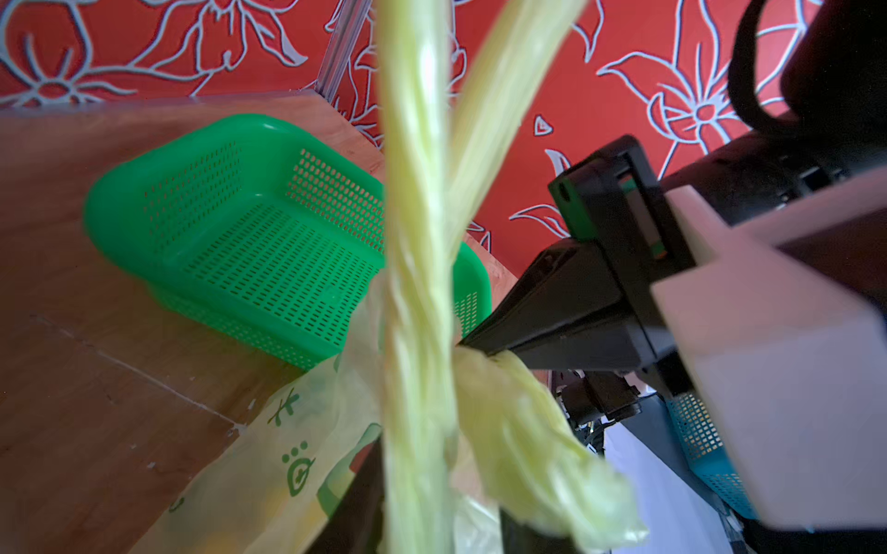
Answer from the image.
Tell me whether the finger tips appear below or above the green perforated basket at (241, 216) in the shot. Below
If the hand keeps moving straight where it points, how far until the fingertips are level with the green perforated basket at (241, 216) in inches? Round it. 12 inches
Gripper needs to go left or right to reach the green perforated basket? Left
